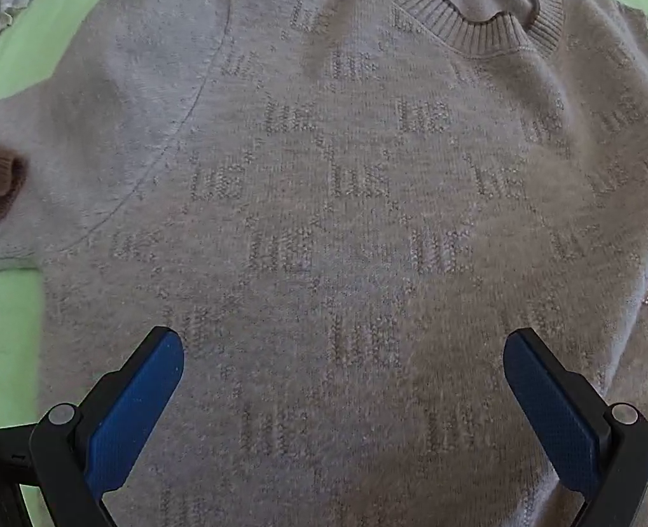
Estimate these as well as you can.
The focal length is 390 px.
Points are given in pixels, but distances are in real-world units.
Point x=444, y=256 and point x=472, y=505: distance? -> 98 mm
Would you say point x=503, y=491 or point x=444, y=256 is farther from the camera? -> point x=444, y=256
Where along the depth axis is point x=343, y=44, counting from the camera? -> 191 mm
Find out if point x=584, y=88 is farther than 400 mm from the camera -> no
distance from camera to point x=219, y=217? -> 164 mm
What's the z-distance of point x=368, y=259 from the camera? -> 157 mm
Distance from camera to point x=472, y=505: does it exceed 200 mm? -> no
